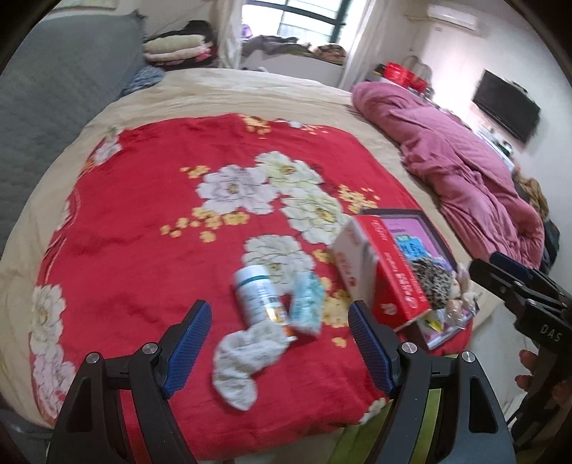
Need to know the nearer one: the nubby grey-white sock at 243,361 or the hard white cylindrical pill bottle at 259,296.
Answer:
the nubby grey-white sock
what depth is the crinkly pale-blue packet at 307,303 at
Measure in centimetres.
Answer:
25.6 cm
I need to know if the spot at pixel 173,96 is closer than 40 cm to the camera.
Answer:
no
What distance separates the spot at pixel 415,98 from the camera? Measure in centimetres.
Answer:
88.9 cm
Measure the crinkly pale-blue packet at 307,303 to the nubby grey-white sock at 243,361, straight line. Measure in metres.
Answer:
0.102 m
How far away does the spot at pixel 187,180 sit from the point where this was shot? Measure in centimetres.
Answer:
41.3 cm
